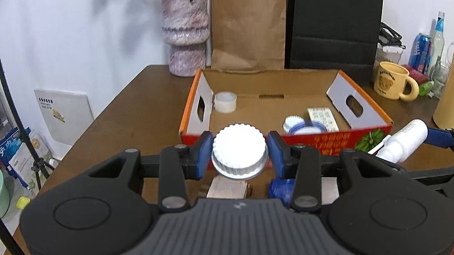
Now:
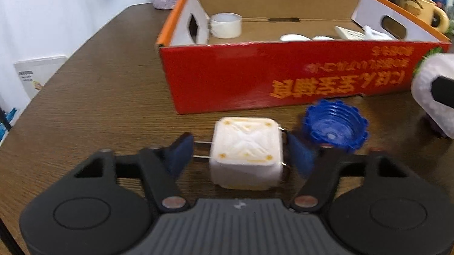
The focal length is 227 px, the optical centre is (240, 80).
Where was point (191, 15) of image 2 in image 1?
[200, 97]
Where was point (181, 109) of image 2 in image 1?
hidden
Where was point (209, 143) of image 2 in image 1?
[207, 188]
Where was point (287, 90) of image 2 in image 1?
hidden
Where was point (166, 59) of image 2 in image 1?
[185, 140]
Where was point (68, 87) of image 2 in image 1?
[107, 138]
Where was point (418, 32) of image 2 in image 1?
[370, 113]
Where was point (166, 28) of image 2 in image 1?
[185, 116]
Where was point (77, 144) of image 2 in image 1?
hidden
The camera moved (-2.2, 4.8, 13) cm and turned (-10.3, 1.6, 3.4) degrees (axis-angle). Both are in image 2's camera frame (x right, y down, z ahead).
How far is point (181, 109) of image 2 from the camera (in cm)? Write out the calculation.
In image 1: hidden, so can't triangulate
Estimated depth ≈ 19.9 cm
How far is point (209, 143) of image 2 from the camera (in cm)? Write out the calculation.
In image 1: (207, 188)
Lens distortion: too large to triangulate
Estimated depth ≈ 17.5 cm
